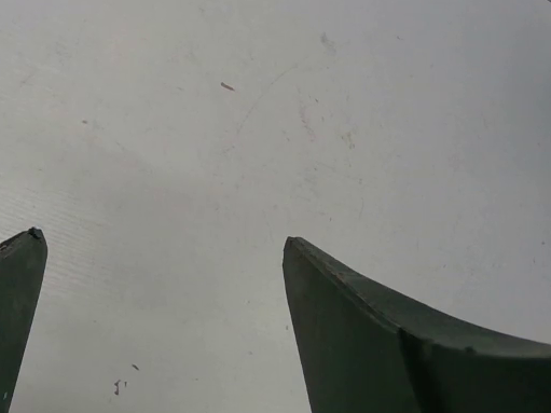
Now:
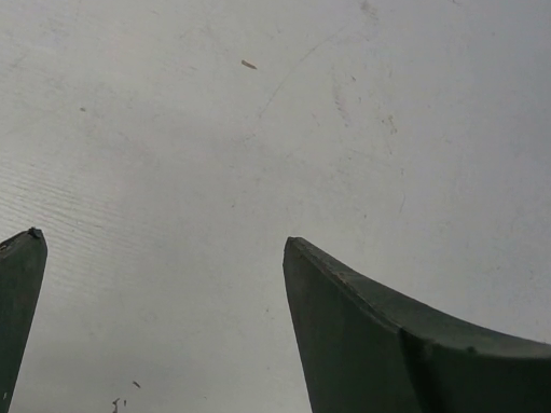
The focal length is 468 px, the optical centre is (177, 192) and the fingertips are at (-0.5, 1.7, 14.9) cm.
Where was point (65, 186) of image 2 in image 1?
[69, 188]
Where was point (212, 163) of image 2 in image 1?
[198, 171]
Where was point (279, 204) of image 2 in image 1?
[257, 208]
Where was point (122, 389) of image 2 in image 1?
[122, 372]
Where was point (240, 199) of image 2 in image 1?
[223, 203]
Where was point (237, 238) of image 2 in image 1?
[221, 237]
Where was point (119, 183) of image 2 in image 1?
[117, 187]
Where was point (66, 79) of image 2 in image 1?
[69, 95]
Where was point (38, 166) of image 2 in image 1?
[45, 171]
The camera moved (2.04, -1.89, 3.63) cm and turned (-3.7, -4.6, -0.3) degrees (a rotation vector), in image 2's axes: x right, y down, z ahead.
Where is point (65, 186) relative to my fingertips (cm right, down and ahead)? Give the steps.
Same point in image 1: (69, 188)
Lens distortion: small
Without the rotation = (69, 188) rotated by (3.7, 4.6, 0.3) degrees = (108, 158)
Disparity in x = 108 - 65 = 43 px
Pixels from centre = 108 - 177 = -69 px
Depth = (focal length × move right - pixels from centre × move ahead) / disparity = (468 × 2.04 - (-69) × 3.63) / 43 = (954.72 - (-250.47)) / 43 = 1205.19 / 43 = 28.0 cm
Right of the camera = (x - centre x) × depth / focal length = (65 - 177) × 28.0 / 468 = -6.7 cm
Down from the camera = (y - centre y) × depth / focal length = (186 - 192) × 28.0 / 468 = -0.4 cm
Offset = (right, down, depth) - fingertips = (-6.7, -0.4, 28.0) - (-0.5, 1.7, 14.9) = (-6.2, -2.1, 13.1) cm
Is that point where the fingertips would close? no
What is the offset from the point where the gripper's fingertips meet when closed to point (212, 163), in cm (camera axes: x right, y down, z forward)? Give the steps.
Same point in image 1: (198, 171)
Lens distortion: small
Without the rotation = (198, 171) rotated by (3.7, 4.6, 0.3) degrees = (236, 141)
Disparity in x = 236 - 212 = 24 px
Pixels from centre = 236 - 177 = 59 px
Depth = (focal length × move right - pixels from centre × move ahead) / disparity = (468 × 2.04 - 59 × 3.63) / 24 = (954.72 - 214.17) / 24 = 740.55 / 24 = 30.9 cm
Right of the camera = (x - centre x) × depth / focal length = (212 - 177) × 30.9 / 468 = 2.3 cm
Down from the camera = (y - centre y) × depth / focal length = (163 - 192) × 30.9 / 468 = -1.9 cm
Offset = (right, down, depth) - fingertips = (2.3, -1.9, 30.9) - (-0.5, 1.7, 14.9) = (2.8, -3.6, 16.0) cm
Is that point where the fingertips would close? no
